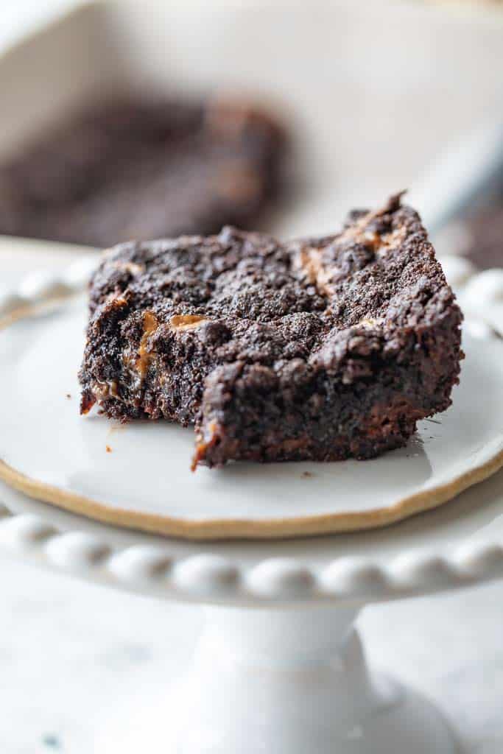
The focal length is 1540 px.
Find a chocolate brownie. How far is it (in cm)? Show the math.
Pixel: (276, 337)
Endpoints: (86, 346), (460, 334)
Apparent size = sqrt((460 - 86)^2 + (346 - 334)^2) = 374 px
Actual size ≈ 8.0 cm
Depth = focal length * actual size / apparent size = 1540 * 8.0 / 374 = 32.9 cm
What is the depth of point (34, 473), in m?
0.31
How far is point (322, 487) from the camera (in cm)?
30.7
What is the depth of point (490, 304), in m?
0.39
